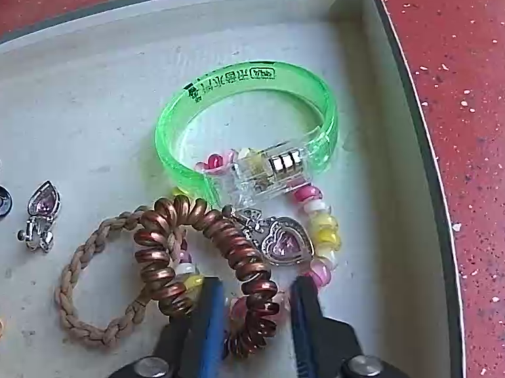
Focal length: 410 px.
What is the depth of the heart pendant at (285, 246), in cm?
14.2
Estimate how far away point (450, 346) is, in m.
0.095
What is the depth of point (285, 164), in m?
0.139
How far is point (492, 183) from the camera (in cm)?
14.9
